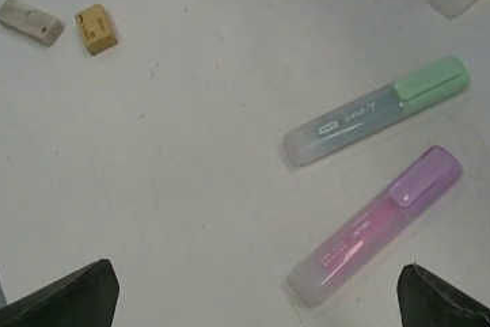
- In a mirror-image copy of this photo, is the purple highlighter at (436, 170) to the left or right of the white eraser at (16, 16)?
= left
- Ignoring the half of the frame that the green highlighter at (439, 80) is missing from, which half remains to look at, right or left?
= right
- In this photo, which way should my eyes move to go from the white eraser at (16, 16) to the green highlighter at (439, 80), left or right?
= right
